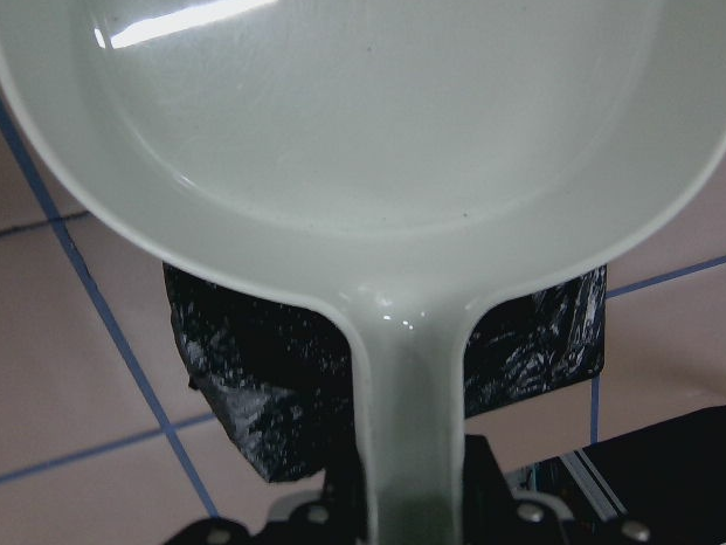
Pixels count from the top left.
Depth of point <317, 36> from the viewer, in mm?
Point <317, 36> sits about 195 mm away.

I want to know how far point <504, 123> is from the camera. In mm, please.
Its depth is about 204 mm.

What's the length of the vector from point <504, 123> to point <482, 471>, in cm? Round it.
The distance is about 13 cm.

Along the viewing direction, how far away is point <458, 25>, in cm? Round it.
Looks like 20 cm.

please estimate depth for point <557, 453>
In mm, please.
That's 702 mm.

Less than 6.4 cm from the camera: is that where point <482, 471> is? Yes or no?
No.

